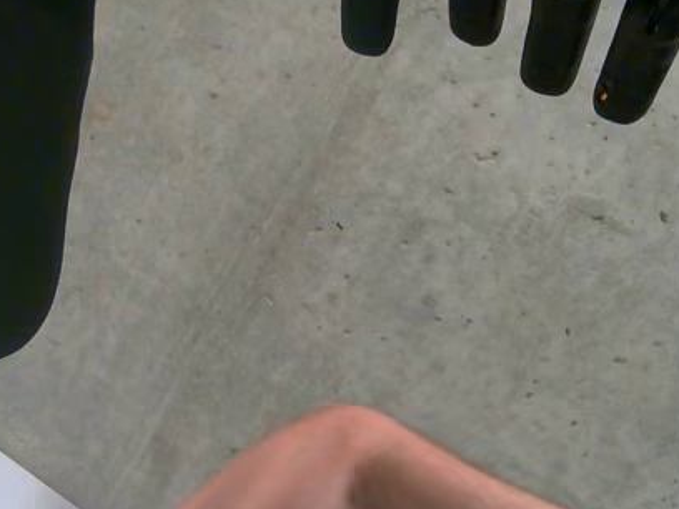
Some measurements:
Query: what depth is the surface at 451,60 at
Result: 72.6 centimetres
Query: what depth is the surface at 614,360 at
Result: 65.7 centimetres
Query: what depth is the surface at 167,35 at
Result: 79.6 centimetres
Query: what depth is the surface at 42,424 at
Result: 76.7 centimetres
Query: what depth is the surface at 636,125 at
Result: 68.0 centimetres
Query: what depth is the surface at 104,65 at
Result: 80.8 centimetres
